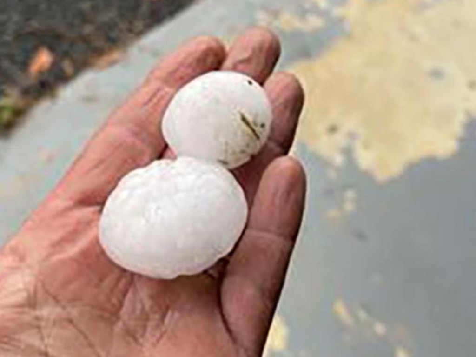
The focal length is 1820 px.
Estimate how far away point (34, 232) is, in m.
1.36
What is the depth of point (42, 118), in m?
1.79
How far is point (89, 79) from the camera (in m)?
1.82
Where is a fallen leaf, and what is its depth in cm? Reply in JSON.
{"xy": [41, 62], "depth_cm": 186.2}
